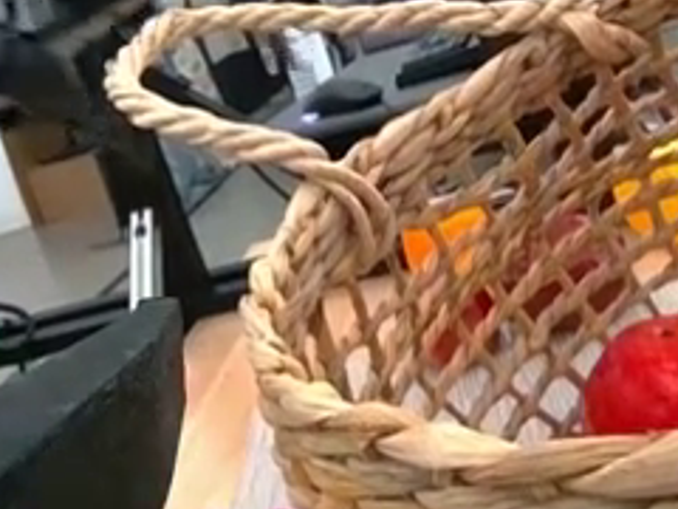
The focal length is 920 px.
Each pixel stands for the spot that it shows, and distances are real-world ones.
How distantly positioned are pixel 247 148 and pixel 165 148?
57.8 centimetres

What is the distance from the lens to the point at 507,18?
316 millimetres

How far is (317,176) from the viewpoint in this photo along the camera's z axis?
0.27m

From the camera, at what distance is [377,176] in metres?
0.30

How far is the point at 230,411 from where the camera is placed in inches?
24.78

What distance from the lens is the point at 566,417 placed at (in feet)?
1.19

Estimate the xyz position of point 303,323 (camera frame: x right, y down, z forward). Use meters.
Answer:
(-0.009, 0.018, 0.247)

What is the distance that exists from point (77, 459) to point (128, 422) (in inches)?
0.42

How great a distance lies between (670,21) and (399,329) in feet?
0.47

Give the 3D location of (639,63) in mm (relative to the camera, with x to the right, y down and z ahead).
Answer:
(108, -68, 321)

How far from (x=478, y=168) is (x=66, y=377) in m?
0.27

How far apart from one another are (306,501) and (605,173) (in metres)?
0.20

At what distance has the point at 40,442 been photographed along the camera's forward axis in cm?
7.4

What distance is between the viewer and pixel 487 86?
1.038 feet

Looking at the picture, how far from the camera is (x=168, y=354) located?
10.1 cm

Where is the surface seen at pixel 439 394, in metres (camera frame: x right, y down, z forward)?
(0.035, 0.048, 0.325)

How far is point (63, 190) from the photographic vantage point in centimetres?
533.5
